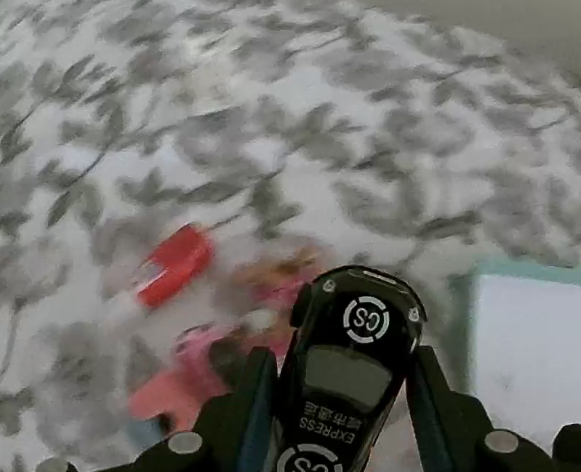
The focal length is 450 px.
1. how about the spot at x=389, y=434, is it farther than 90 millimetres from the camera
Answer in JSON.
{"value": true}
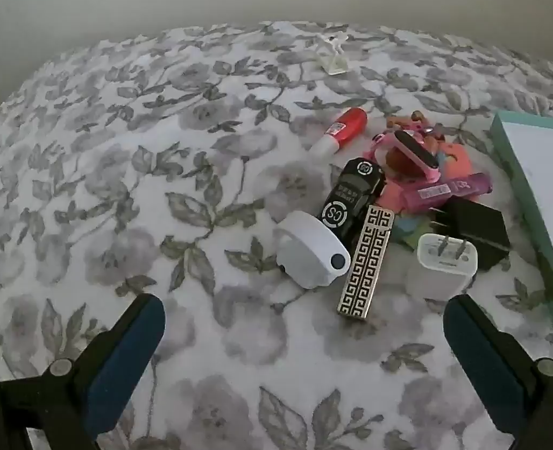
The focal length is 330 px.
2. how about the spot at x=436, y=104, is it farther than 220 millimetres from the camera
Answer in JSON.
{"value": true}
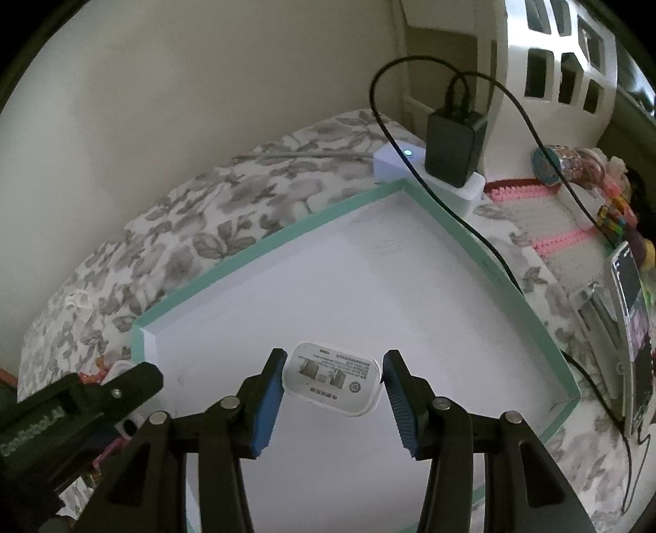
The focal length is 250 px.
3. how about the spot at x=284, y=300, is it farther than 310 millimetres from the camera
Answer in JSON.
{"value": false}
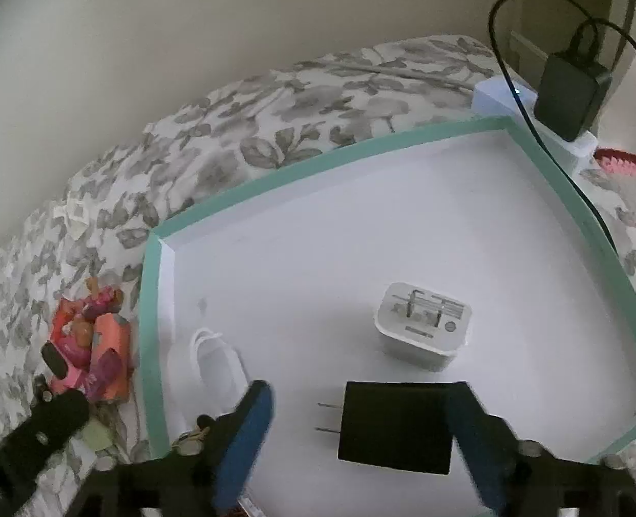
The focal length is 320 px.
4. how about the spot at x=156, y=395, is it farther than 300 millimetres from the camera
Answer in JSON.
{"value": false}
